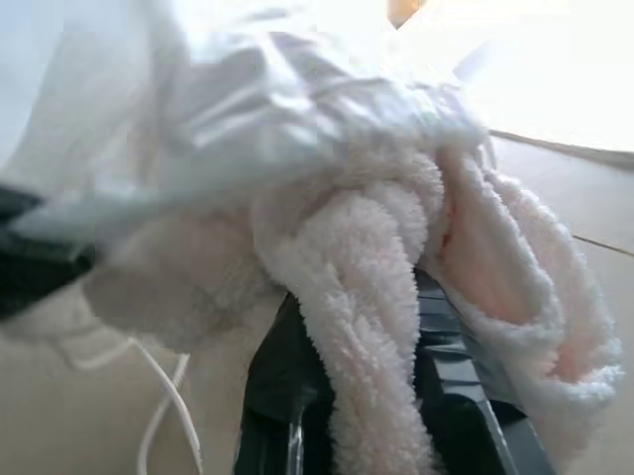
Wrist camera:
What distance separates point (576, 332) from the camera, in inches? 3.2 in
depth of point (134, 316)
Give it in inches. 3.9 in
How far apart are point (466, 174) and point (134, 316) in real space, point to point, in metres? 0.086 m
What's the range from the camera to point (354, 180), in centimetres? 7.0 cm
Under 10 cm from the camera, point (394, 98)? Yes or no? yes
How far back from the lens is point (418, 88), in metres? 0.079 m
